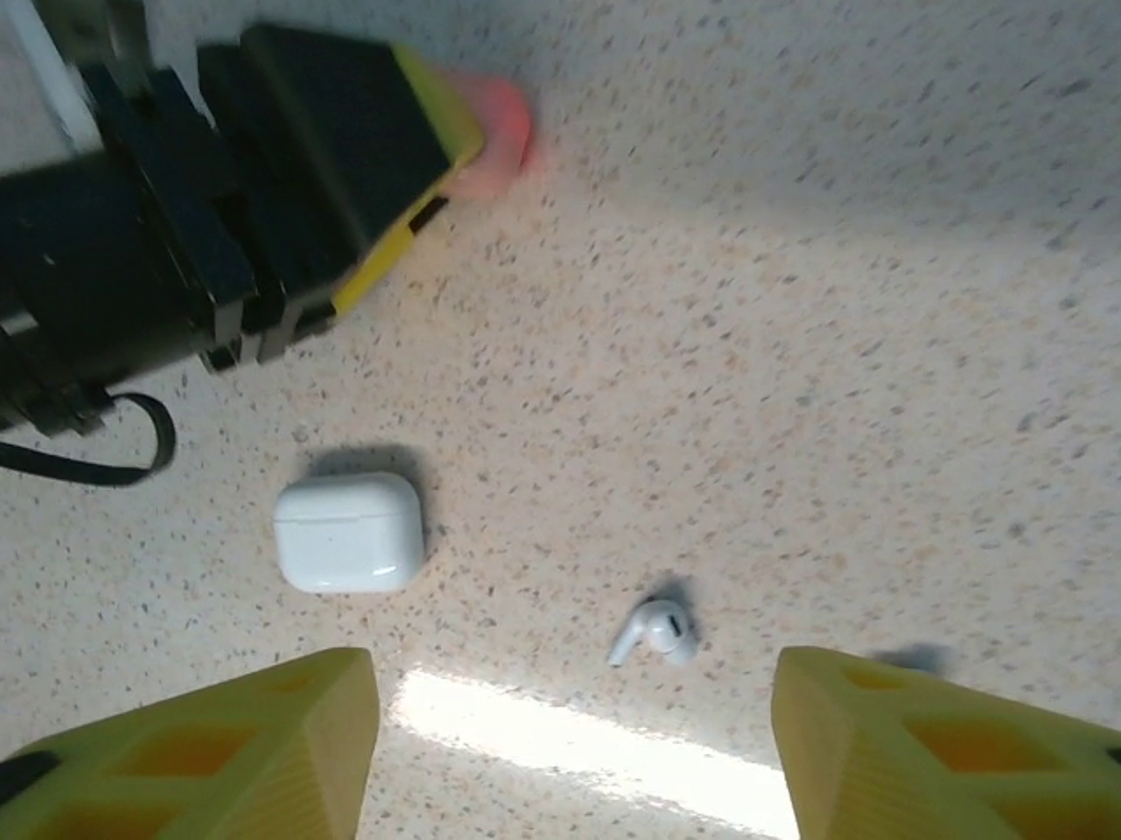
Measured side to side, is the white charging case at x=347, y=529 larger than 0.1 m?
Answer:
No.
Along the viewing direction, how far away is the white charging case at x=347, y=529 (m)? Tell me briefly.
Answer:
Looks like 0.248 m.
